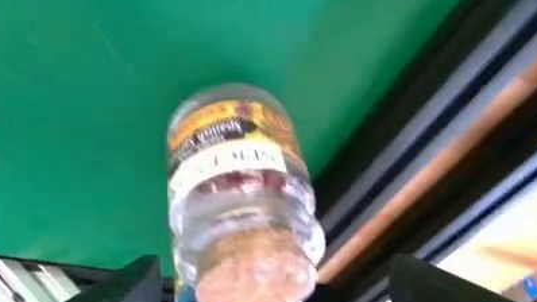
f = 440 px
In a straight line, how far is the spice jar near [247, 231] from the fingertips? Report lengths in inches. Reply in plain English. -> Straight-line range from the fingertips to the spice jar near [247, 231]: 0.6in.
